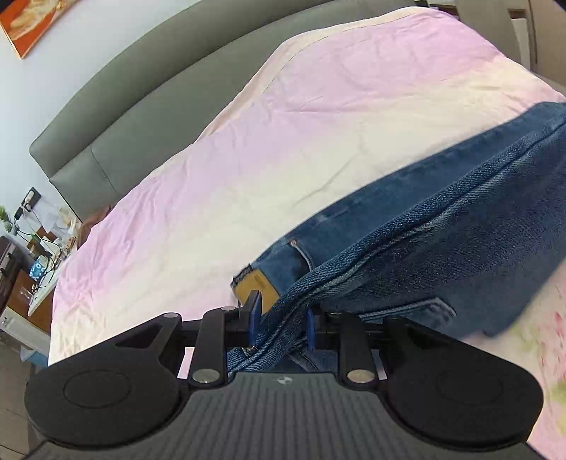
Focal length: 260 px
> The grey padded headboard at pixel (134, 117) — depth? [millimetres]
~803 mm
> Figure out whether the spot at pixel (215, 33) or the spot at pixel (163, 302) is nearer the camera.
the spot at pixel (163, 302)
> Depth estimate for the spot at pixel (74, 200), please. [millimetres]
~906 mm
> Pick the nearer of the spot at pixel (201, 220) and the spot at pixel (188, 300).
the spot at pixel (188, 300)
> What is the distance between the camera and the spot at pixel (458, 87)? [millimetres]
~459 mm
